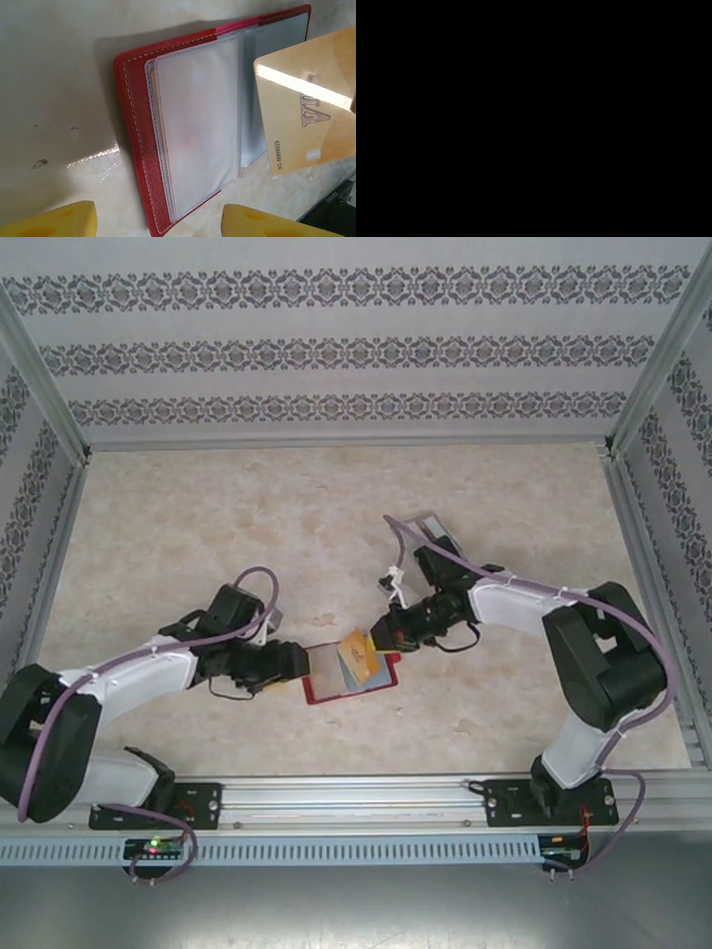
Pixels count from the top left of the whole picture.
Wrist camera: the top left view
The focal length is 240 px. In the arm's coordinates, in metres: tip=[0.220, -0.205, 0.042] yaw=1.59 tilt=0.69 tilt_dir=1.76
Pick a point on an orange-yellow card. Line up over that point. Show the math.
Orange-yellow card: pixel (307, 101)
Where the gripper would land: (120, 181)
Error right in the picture ≈ 0.098 m
Error up in the picture ≈ 0.033 m
Picture right, in the arm's axes = (cos(yaw), sin(yaw)) = (cos(1.59), sin(1.59)) = (-0.019, 1.000)
Picture up, in the arm's axes = (-sin(yaw), cos(yaw)) = (-1.000, -0.019)
Move = error right × picture right + error up × picture up = 0.098 × (-0.019, 1.000) + 0.033 × (-1.000, -0.019) = (-0.035, 0.097) m
New position = tip + move = (0.220, -0.205) + (-0.035, 0.097) = (0.185, -0.108) m
Length of the move = √((-0.035)² + 0.097²) = 0.103 m
Already lined up (within 0.02 m)? 0.103 ≥ 0.02, so no
